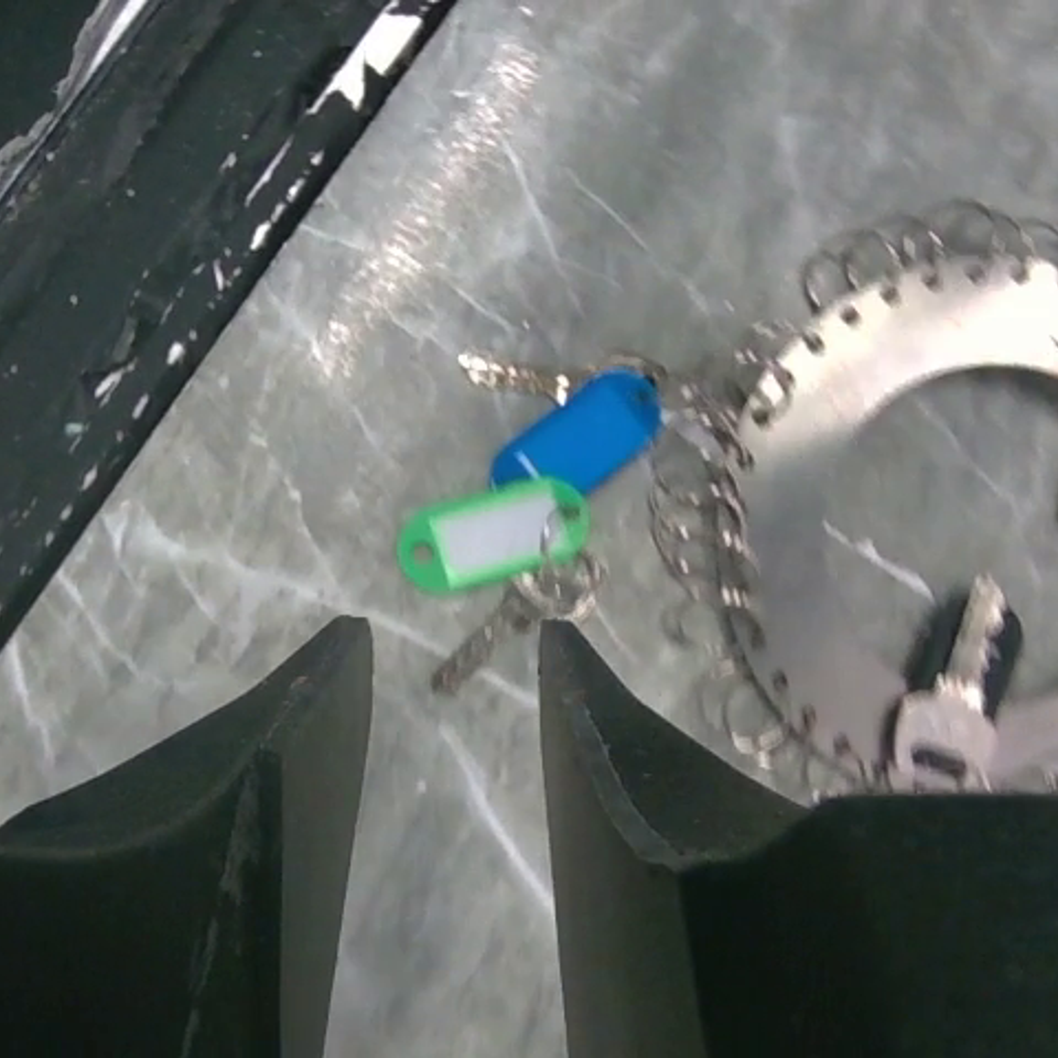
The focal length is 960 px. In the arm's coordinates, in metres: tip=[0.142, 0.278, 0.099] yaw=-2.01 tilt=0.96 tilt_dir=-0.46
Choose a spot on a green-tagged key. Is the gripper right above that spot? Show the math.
Green-tagged key: pixel (483, 538)
Spot straight below the gripper: (455, 630)
Error right in the picture ≈ 0.008 m
Error up in the picture ≈ 0.024 m
Picture right, in the arm's axes = (cos(yaw), sin(yaw)) = (cos(-2.01), sin(-2.01)) = (-0.425, -0.905)
Picture up, in the arm's axes = (-sin(yaw), cos(yaw)) = (0.905, -0.425)
Move = error right × picture right + error up × picture up = 0.008 × (-0.425, -0.905) + 0.024 × (0.905, -0.425) = (0.018, -0.017) m
Goal = tip + move = (0.142, 0.278) + (0.018, -0.017) = (0.160, 0.261) m
Distance to move = √(0.018² + (-0.017)²) = 0.025 m
Lined up (within 0.02 m)? 0.025 ≥ 0.02, so no
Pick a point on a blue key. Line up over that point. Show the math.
Blue key: pixel (594, 435)
Spot straight below the gripper: (455, 630)
Error right in the picture ≈ 0.035 m
Error up in the picture ≈ 0.050 m
Picture right, in the arm's axes = (cos(yaw), sin(yaw)) = (cos(-2.01), sin(-2.01)) = (-0.425, -0.905)
Picture up, in the arm's axes = (-sin(yaw), cos(yaw)) = (0.905, -0.425)
Move = error right × picture right + error up × picture up = 0.035 × (-0.425, -0.905) + 0.050 × (0.905, -0.425) = (0.030, -0.053) m
Goal = tip + move = (0.142, 0.278) + (0.030, -0.053) = (0.172, 0.225) m
Distance to move = √(0.030² + (-0.053)²) = 0.061 m
Lined up to begin with (within 0.02 m)? 0.061 ≥ 0.02, so no
